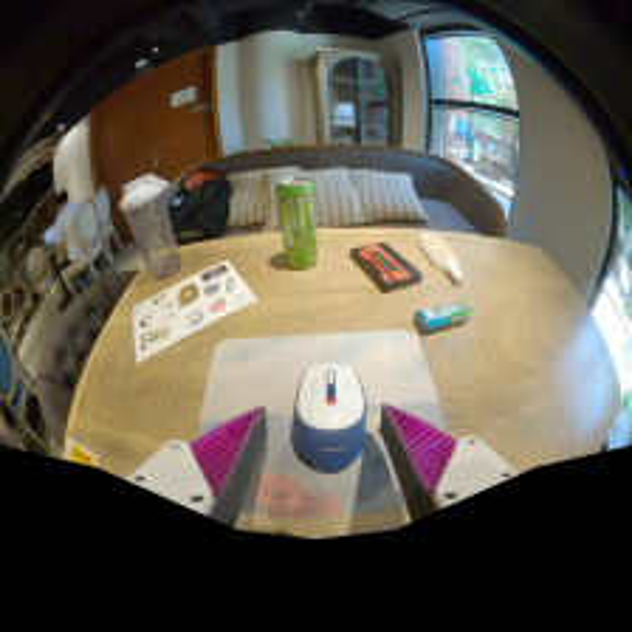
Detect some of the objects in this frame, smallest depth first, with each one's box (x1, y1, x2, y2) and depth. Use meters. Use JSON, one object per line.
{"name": "blue and white computer mouse", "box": [291, 364, 367, 474], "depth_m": 0.200}
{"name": "mouse pad", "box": [198, 330, 446, 533], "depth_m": 0.276}
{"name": "green and blue cylindrical pack", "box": [415, 302, 471, 333], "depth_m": 0.299}
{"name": "clear plastic bottle", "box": [121, 175, 181, 279], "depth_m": 0.315}
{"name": "green drink can", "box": [276, 175, 319, 268], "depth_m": 0.332}
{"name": "white sticker sheet", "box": [133, 260, 257, 364], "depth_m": 0.390}
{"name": "black and red cassette tape", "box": [350, 243, 423, 293], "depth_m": 0.406}
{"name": "black backpack", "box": [169, 166, 231, 245], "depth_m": 1.066}
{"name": "striped pillow", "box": [265, 166, 367, 231], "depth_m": 1.069}
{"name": "striped pillow", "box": [350, 169, 429, 223], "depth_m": 1.089}
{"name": "striped pillow", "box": [226, 166, 299, 229], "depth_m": 1.156}
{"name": "grey sofa", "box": [166, 144, 505, 237], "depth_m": 1.191}

